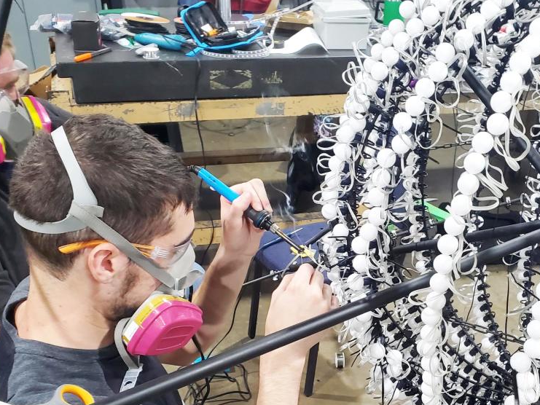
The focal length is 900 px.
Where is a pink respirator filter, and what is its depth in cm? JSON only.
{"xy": [162, 325], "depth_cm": 103.4}
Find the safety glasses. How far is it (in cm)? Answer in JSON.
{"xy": [141, 248], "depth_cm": 109.5}
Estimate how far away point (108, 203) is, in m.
1.06
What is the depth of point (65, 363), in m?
1.09
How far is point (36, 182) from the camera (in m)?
1.06
